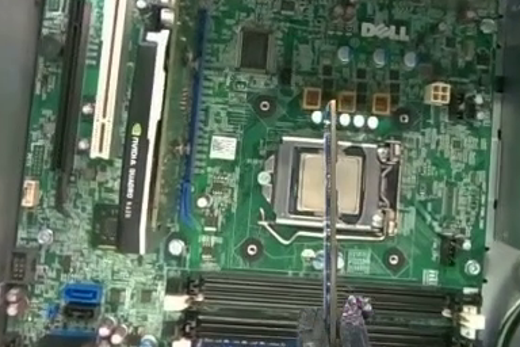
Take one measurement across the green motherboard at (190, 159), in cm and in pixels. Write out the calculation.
True size ≈ 24.3 cm
Endpoints: (27, 137), (485, 201)
Size in the image = √((485 - 27)² + (201 - 137)²) = 462 px
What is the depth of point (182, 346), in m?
0.254
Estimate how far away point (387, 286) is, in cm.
27.8
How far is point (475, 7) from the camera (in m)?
0.296
